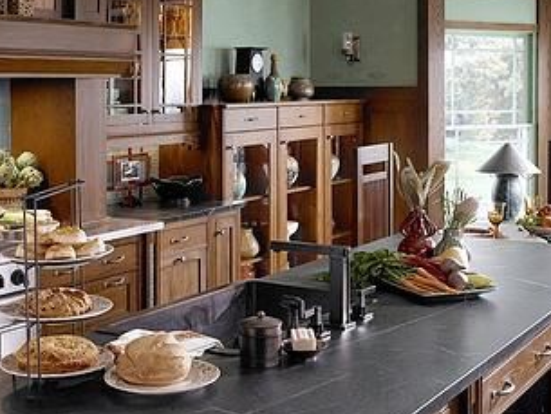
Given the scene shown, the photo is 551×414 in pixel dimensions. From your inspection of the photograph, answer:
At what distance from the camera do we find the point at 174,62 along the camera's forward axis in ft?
19.1

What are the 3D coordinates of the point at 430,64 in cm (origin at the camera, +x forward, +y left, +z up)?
(712, -105, 96)

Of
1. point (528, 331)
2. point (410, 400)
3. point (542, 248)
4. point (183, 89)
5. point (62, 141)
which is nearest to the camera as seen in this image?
point (410, 400)

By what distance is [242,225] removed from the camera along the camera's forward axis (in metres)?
6.46

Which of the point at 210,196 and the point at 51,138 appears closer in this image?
the point at 51,138

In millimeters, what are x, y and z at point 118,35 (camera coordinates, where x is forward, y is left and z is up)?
(5057, 762, 832)

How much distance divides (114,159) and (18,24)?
4.75 ft

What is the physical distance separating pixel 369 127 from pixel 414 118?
0.37m

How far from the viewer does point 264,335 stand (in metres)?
2.43

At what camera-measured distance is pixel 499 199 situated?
5916mm

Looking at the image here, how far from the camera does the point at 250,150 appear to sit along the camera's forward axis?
643cm

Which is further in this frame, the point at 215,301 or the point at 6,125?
the point at 6,125

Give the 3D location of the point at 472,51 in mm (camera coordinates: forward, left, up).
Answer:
(8115, -1511, 1193)

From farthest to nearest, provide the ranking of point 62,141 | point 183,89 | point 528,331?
point 183,89 → point 62,141 → point 528,331

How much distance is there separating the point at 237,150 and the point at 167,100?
68cm

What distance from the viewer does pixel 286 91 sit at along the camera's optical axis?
704cm

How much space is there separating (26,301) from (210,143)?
374 cm

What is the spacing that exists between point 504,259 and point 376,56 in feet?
11.8

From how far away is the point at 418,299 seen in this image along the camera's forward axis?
126 inches

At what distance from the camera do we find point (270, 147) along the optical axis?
638 centimetres

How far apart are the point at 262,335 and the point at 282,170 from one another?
4.10m

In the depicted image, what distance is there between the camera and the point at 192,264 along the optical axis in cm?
555

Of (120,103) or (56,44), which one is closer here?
(56,44)
